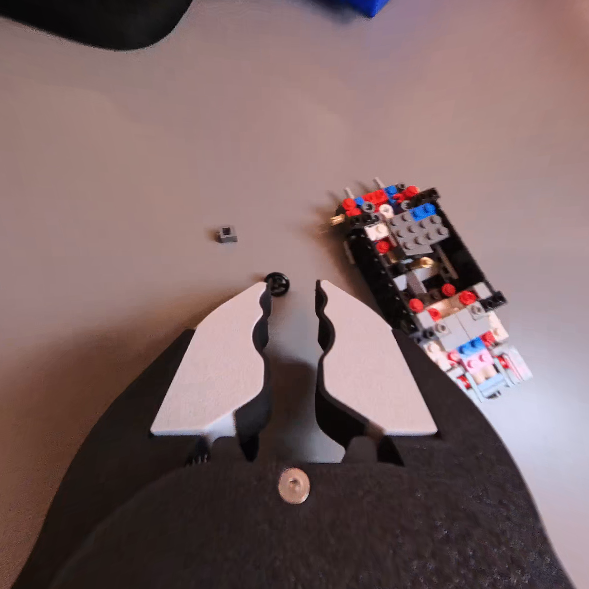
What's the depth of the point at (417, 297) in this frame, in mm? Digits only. 161
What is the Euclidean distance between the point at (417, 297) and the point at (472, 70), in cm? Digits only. 22.1
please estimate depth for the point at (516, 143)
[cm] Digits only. 21.3
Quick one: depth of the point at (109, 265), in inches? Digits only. 6.2
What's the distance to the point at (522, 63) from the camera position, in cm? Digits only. 24.0
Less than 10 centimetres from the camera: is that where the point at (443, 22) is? no
